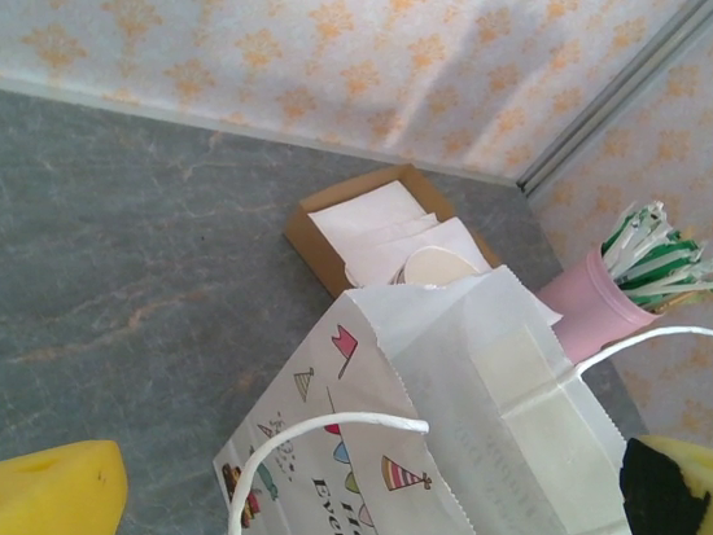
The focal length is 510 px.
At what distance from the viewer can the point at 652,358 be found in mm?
762

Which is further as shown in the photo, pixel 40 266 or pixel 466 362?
pixel 40 266

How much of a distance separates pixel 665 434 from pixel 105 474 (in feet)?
2.77

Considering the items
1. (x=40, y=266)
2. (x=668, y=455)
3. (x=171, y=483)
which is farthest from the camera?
(x=40, y=266)

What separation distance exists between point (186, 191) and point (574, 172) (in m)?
0.67

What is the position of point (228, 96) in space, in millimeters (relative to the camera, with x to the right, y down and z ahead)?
(-166, -223, 667)

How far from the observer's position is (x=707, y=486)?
6.9 cm

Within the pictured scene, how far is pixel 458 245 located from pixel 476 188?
0.738 feet

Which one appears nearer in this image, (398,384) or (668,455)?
(668,455)

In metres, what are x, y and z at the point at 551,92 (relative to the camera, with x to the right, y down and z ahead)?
(0.311, -0.279, 0.808)

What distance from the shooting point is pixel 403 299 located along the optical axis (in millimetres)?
263

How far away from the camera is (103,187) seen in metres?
0.53

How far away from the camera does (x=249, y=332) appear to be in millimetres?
505

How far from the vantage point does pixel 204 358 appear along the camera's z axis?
1.536 feet

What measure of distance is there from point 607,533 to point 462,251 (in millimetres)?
439

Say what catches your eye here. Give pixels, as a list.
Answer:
- handle (342, 419)

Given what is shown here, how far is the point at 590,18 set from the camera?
0.71 meters

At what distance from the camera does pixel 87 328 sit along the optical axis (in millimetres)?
437
